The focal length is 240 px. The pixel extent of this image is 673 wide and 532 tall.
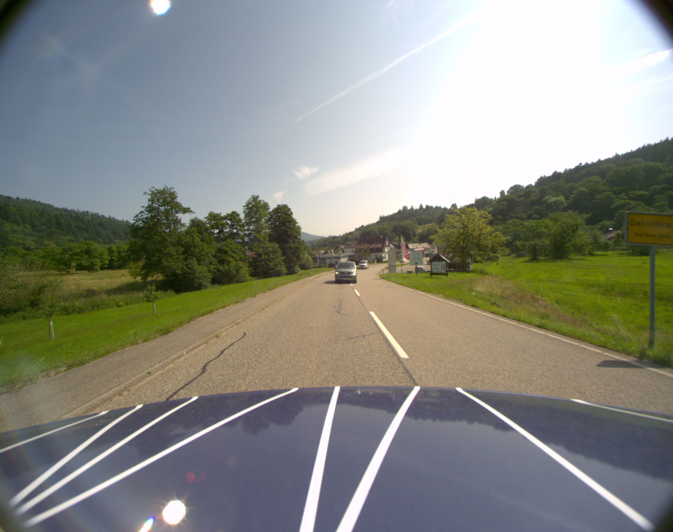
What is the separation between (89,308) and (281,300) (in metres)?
30.2

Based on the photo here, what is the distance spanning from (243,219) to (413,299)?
53565 millimetres

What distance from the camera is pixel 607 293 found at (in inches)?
776

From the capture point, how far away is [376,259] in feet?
262

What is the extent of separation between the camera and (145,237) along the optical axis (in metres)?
34.8

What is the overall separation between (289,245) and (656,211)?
99354 millimetres

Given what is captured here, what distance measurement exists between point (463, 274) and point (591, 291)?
10769mm

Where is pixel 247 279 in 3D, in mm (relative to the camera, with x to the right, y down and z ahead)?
(-20352, 2362, 53181)

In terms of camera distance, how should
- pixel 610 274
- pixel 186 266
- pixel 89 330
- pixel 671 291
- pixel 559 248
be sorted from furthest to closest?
pixel 559 248, pixel 186 266, pixel 610 274, pixel 671 291, pixel 89 330

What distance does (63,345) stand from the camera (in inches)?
487

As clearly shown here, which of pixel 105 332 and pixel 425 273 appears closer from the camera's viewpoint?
pixel 105 332

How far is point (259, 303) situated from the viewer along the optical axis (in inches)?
409

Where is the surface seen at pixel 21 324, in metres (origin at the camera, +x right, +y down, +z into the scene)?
(-28.13, 4.99, 21.03)

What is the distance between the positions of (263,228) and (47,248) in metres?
64.9

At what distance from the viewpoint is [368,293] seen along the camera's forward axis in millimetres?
13831

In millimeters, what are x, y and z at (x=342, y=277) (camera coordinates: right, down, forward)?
(446, 764, 21467)

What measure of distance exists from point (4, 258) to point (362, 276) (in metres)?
38.4

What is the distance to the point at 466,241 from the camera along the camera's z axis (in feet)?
126

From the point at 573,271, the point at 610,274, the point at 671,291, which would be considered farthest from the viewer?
the point at 573,271

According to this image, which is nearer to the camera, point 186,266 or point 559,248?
point 186,266

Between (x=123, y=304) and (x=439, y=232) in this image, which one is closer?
(x=123, y=304)

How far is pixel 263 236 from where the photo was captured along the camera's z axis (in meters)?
59.8

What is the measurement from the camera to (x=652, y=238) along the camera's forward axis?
455cm
